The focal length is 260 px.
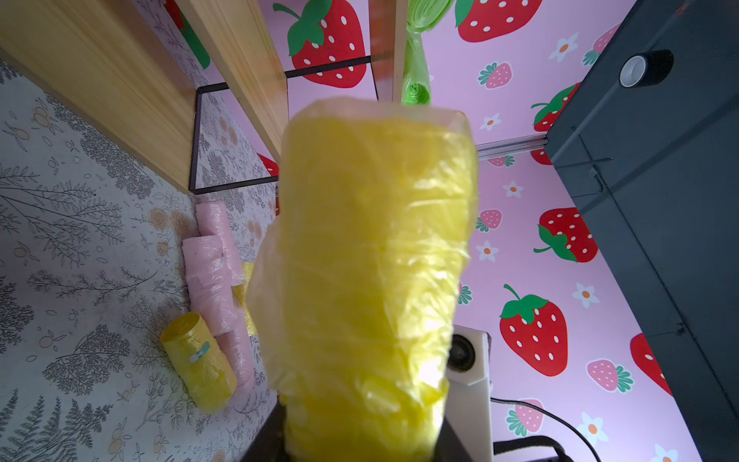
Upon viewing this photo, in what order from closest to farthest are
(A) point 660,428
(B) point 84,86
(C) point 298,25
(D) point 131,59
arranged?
(B) point 84,86, (D) point 131,59, (C) point 298,25, (A) point 660,428

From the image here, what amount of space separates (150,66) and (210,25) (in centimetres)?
24.1

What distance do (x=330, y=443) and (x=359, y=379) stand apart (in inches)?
0.64

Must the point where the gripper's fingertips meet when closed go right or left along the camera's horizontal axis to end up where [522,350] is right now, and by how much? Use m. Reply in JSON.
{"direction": "right", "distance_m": 0.413}

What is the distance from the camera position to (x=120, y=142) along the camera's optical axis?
306mm

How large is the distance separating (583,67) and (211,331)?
983 millimetres

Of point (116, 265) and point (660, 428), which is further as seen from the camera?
point (660, 428)

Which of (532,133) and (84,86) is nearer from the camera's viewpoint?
(84,86)

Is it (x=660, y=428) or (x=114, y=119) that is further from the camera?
(x=660, y=428)

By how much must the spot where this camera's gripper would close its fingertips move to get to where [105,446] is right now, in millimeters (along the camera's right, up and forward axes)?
(-245, -135, 151)

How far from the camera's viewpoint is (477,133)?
0.799m

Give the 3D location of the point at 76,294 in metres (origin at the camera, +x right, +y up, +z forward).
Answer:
(-0.269, -0.048, 0.243)

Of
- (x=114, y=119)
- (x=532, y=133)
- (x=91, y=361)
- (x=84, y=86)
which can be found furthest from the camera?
(x=532, y=133)

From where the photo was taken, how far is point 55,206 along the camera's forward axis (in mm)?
239

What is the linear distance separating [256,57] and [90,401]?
0.384 meters

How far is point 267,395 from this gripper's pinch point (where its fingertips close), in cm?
58.5

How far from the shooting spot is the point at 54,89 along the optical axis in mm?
244

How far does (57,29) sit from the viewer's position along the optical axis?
0.254 metres

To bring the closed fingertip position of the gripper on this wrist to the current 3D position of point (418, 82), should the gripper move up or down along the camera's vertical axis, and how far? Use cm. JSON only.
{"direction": "up", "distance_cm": 22.2}

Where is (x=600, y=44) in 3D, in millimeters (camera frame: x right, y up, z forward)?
(566, 433, 609)

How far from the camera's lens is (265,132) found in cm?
31.8

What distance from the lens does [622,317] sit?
0.656 meters

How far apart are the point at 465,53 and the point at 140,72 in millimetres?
609

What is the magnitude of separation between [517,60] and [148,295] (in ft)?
2.762

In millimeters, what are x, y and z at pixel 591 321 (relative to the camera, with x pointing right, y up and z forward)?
(593, -195, 660)

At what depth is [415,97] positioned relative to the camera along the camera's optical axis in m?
0.318

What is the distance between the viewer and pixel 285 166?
0.206 feet
